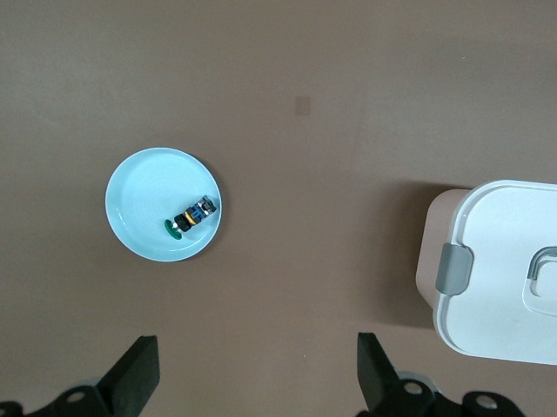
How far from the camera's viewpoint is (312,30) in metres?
0.517

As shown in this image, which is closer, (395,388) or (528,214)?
(395,388)

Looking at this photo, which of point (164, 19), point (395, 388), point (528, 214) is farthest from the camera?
point (164, 19)

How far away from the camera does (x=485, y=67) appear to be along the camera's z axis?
0.529 m

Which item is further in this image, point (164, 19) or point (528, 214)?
point (164, 19)

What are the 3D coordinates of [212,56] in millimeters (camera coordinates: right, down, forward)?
(-106, -242, 520)

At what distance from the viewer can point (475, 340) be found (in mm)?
433

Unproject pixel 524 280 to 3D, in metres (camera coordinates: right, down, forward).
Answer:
(0.306, 0.085, 0.420)

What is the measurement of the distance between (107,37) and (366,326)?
2.084ft

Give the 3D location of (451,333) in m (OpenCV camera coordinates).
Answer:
(0.219, 0.156, 0.431)

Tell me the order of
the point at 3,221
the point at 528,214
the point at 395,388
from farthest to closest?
the point at 3,221 → the point at 528,214 → the point at 395,388

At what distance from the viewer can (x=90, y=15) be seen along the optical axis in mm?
508

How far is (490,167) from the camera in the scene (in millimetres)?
553

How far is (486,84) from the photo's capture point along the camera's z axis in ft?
1.750

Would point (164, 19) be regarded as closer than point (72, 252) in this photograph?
Yes

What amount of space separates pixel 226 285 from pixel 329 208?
8.63 inches

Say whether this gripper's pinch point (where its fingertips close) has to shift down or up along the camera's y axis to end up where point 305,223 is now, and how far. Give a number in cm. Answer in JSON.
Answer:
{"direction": "up", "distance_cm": 4.3}

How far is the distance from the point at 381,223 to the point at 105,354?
537 mm

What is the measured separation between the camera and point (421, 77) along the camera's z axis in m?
0.530

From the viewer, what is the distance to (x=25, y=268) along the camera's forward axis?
56.9 centimetres

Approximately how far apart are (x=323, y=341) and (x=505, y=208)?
14.29 inches

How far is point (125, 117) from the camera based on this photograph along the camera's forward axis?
53.2 centimetres

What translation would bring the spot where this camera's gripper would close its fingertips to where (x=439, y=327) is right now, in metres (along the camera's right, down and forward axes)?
(0.216, 0.089, 0.272)

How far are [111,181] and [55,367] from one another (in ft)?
1.182

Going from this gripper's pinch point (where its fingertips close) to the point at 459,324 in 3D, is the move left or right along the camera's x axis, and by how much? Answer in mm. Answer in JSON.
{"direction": "right", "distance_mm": 239}

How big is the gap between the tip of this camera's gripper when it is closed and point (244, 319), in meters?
0.446

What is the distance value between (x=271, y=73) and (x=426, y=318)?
0.494 meters
